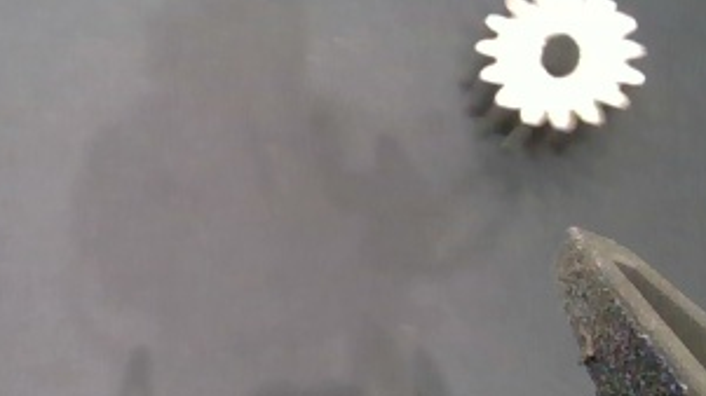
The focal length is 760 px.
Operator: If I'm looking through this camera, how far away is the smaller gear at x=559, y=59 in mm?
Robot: Approx. 283 mm
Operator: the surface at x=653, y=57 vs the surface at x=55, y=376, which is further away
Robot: The surface at x=653, y=57
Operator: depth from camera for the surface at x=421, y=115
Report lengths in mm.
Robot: Approx. 297 mm
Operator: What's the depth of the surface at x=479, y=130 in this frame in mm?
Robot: Approx. 297 mm
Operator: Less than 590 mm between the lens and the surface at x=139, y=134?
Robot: Yes
